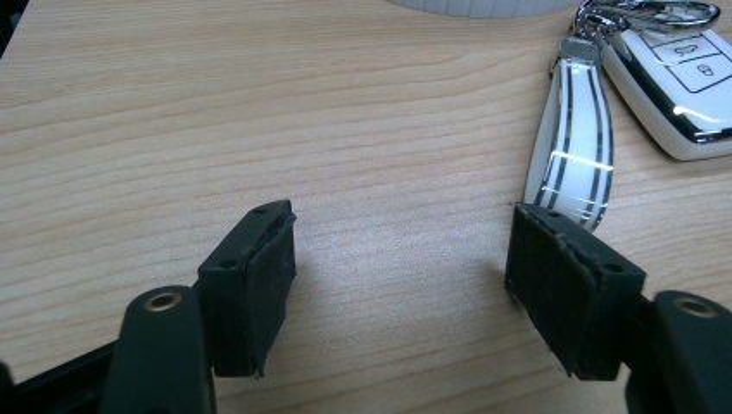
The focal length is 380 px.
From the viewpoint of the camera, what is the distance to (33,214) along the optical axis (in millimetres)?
115

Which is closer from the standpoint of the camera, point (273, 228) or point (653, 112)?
point (273, 228)

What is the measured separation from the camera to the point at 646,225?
0.115 meters

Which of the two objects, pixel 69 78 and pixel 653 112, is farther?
pixel 69 78

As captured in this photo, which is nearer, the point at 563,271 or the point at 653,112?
the point at 563,271

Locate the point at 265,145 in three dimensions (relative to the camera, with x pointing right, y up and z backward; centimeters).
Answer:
(-3.4, 2.1, -13.0)

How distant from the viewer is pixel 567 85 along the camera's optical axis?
4.91 inches

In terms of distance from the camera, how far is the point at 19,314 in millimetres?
100

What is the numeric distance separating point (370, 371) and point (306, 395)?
0.65 inches

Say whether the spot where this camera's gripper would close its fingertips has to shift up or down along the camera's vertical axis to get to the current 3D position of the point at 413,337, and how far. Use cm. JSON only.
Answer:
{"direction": "down", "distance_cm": 2.8}

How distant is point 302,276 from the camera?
106 millimetres

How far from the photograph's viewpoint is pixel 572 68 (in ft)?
0.438

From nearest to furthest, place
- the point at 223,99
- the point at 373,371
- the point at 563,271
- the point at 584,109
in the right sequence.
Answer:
1. the point at 563,271
2. the point at 373,371
3. the point at 584,109
4. the point at 223,99

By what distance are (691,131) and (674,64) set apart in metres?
0.028

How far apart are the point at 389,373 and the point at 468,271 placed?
0.117ft

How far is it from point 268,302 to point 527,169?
94 mm

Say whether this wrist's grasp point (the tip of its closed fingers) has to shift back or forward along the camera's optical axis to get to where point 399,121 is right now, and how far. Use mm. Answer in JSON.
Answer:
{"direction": "forward", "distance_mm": 23}

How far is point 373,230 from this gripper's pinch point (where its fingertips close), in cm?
0.8

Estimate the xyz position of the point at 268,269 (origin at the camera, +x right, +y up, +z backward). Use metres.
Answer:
(-0.019, -0.013, -0.075)

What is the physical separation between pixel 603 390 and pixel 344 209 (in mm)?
81

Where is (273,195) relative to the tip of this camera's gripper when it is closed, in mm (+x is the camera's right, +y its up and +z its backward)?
(-40, 10, -7)

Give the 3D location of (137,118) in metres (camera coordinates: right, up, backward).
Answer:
(-0.083, 0.032, -0.136)

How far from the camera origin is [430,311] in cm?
10.1

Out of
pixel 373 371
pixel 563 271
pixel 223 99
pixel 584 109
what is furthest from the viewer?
pixel 223 99

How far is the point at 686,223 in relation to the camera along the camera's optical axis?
115 mm

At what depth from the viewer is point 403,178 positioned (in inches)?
4.85

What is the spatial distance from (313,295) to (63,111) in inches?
4.69
